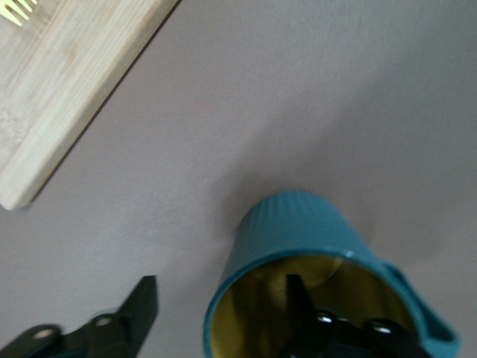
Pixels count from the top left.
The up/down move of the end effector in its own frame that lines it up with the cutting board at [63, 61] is 13.0 cm up.
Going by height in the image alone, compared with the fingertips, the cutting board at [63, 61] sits higher.
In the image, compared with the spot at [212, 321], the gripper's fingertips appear higher.
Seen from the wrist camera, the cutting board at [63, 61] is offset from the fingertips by 9.8 cm to the left.
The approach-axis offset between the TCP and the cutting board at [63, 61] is 2.8 cm.
